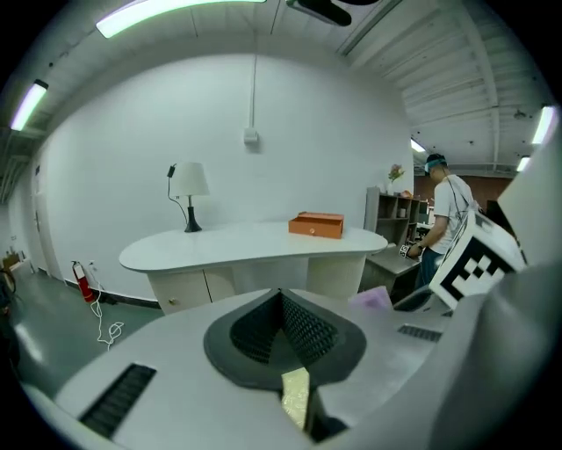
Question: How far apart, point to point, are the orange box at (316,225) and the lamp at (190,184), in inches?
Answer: Around 25.2 inches, point to point.

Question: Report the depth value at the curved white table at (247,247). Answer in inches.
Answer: Depth: 18.7 inches.

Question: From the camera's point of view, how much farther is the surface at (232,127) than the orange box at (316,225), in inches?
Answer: It's 6.8 inches deeper.

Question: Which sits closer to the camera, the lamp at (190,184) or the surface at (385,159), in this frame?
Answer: The lamp at (190,184) is closer to the camera.

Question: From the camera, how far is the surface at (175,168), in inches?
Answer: Estimated at 22.0 inches.

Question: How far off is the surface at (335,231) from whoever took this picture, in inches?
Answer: Depth: 21.4 inches.

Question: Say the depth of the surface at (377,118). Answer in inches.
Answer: I'd say 36.6 inches.

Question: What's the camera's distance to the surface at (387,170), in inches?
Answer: Looks like 41.7 inches.

